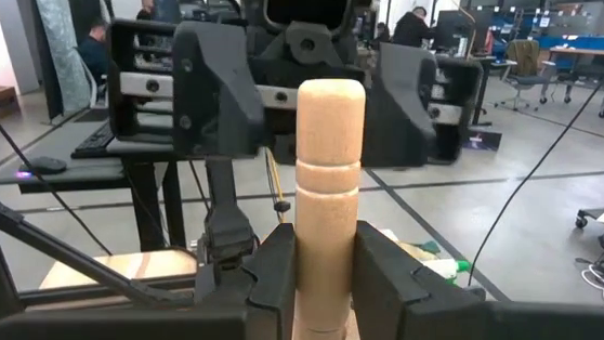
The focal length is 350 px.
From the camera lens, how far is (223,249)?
0.573 meters

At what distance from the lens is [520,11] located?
19.034ft

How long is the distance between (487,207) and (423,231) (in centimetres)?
74.9

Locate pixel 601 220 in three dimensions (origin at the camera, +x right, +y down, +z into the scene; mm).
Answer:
(2007, 340, 2420)

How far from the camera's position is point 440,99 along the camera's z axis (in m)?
0.195

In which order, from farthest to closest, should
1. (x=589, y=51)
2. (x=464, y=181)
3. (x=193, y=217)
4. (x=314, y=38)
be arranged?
(x=589, y=51) > (x=464, y=181) > (x=193, y=217) > (x=314, y=38)

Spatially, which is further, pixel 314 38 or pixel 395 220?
pixel 395 220

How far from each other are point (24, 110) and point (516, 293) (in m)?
6.179

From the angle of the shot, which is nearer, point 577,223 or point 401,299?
point 401,299

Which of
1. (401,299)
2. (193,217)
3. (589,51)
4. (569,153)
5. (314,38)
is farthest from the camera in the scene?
(589,51)

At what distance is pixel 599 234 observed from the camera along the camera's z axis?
251.0cm

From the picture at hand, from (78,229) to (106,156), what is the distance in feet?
5.246

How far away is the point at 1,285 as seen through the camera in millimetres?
513

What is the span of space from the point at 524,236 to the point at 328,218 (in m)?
2.900

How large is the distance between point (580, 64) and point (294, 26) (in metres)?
7.634

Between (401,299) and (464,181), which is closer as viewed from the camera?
(401,299)

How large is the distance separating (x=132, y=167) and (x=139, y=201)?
0.116 meters

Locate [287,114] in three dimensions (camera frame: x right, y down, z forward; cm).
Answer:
(-0.8, -2.9, 18.3)

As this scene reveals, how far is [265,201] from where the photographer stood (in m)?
2.831

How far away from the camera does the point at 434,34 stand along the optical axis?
4812mm

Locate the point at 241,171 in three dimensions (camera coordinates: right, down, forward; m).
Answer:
(-0.592, 0.017, 3.406)

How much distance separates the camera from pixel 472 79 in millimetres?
191

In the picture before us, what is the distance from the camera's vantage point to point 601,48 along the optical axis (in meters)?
5.770
